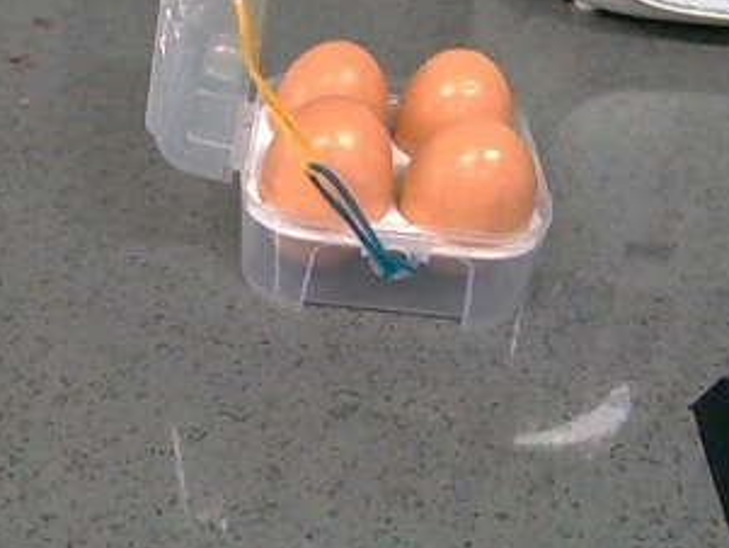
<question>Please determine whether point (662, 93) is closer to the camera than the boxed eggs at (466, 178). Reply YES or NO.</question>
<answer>NO.</answer>
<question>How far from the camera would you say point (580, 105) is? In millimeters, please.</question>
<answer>Roughly 467 millimeters.</answer>
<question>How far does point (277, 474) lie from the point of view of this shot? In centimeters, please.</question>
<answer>Estimated at 26.2 centimeters.</answer>
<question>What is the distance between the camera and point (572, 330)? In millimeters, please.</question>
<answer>Around 328 millimeters.</answer>
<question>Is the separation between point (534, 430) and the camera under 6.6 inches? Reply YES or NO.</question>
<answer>NO.</answer>
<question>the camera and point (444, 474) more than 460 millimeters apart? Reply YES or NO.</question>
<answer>NO.</answer>
